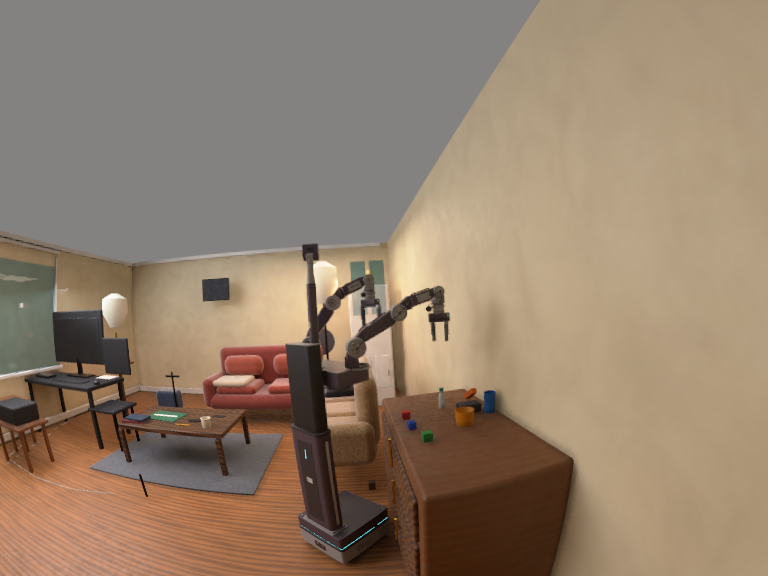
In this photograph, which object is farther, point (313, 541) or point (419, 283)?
point (419, 283)

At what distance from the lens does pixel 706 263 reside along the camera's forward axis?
47.2 centimetres

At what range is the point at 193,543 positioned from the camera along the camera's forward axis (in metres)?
1.381

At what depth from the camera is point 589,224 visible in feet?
2.971

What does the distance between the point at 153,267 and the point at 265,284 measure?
8.387 ft

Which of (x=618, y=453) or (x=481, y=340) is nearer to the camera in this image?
(x=618, y=453)

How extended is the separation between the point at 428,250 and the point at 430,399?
1500 mm

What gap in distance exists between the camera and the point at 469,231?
78.50 inches

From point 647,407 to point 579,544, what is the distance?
2.272 ft

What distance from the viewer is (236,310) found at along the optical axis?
5525 millimetres

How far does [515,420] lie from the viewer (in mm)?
1460

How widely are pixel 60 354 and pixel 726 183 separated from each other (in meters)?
5.974

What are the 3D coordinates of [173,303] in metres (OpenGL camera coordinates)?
(-4.142, -0.305, -5.375)

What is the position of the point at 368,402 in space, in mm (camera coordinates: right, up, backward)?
(-117, -864, -2314)

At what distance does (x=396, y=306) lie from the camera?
5.451ft

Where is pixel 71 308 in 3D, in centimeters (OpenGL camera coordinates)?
(-501.7, -32.9, -340.1)

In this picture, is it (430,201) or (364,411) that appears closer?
(364,411)

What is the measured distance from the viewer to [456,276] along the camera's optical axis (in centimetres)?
230.8

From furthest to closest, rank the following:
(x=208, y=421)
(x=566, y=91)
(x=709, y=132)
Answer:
(x=208, y=421), (x=566, y=91), (x=709, y=132)

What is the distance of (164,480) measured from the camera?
208.8 cm

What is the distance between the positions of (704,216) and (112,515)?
139.55 inches

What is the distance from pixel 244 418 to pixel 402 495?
8.621 ft

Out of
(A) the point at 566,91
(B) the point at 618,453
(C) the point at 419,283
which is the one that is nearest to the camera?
(B) the point at 618,453
